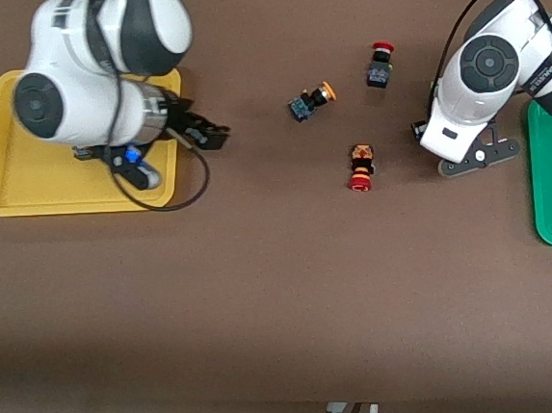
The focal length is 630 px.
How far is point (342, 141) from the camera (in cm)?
110.4
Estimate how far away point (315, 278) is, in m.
1.029
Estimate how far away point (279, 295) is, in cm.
101.9
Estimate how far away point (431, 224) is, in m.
1.057
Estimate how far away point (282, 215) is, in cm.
106.2
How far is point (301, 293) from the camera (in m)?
1.018
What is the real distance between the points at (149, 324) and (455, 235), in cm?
51.5
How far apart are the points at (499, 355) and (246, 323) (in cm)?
40.5
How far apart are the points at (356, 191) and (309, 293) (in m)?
0.185
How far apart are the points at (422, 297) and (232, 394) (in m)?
0.330
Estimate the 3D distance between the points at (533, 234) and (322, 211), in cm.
35.3
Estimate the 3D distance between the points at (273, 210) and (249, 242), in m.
0.065
